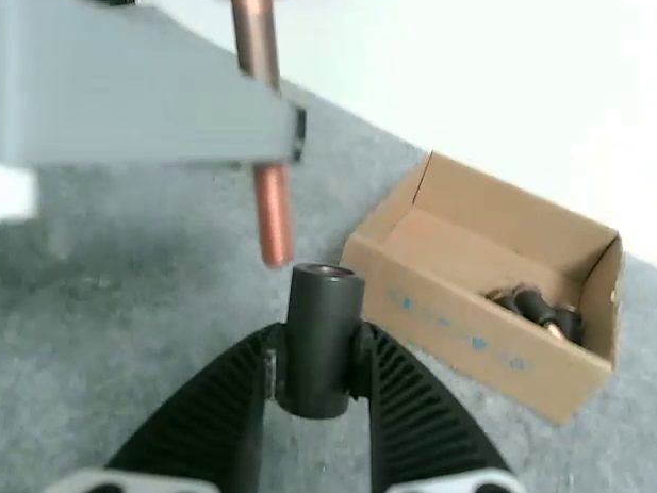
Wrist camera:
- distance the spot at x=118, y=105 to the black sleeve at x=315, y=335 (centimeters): 6.5
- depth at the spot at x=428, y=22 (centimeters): 44.5
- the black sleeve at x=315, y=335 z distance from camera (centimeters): 11.0
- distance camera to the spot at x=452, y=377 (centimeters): 27.2
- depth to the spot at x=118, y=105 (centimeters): 6.4
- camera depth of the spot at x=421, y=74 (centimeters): 46.9
